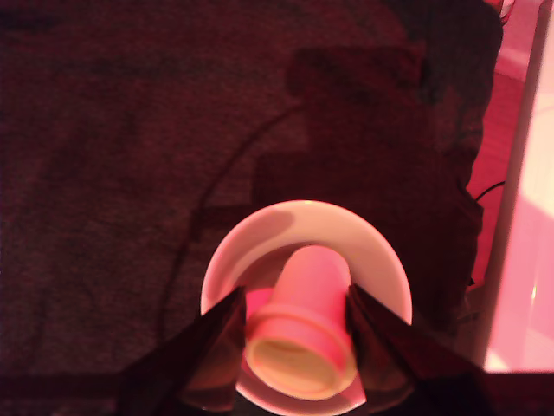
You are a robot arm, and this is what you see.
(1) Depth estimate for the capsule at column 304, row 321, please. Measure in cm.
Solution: 10.6 cm.
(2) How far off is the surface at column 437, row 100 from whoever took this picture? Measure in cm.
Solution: 27.2 cm.
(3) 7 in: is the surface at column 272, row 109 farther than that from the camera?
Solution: Yep.
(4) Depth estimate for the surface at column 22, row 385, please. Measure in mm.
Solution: 56 mm.
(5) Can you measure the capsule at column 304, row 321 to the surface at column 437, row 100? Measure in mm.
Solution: 223 mm.
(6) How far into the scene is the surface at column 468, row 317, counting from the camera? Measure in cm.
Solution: 22.9 cm.
